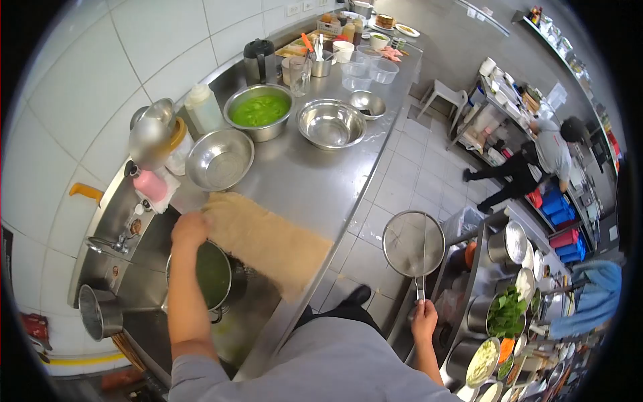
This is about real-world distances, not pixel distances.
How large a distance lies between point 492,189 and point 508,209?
5.996 ft

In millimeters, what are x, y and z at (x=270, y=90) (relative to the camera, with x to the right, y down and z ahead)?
(-170, -408, 655)

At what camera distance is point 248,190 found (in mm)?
662

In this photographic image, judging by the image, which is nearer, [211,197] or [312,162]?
[211,197]

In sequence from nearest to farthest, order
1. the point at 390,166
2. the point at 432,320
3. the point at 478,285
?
the point at 432,320 < the point at 478,285 < the point at 390,166

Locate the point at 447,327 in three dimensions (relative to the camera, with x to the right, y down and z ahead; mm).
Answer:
(595, 565, 677)

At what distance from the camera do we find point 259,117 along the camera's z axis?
646mm

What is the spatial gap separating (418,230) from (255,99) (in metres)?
0.72

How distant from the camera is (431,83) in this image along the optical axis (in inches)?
85.59

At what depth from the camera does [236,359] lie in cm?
67.8

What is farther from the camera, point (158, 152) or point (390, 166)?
point (390, 166)

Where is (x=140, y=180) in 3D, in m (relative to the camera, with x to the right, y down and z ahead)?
(-0.549, -0.071, 0.462)

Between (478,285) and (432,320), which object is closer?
(432,320)

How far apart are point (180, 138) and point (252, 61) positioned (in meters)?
0.37

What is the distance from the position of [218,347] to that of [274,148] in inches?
35.88

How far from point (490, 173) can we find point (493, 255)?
2.04m

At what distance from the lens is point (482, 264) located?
0.63 m

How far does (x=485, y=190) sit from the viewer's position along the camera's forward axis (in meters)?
1.84

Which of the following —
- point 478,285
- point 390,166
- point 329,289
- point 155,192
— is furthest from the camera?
point 390,166

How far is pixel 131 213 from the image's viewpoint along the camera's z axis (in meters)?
0.53

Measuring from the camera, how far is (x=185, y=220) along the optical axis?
1.263 ft

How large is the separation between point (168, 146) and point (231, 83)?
0.46 meters

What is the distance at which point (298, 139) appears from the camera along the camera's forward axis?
72.6cm
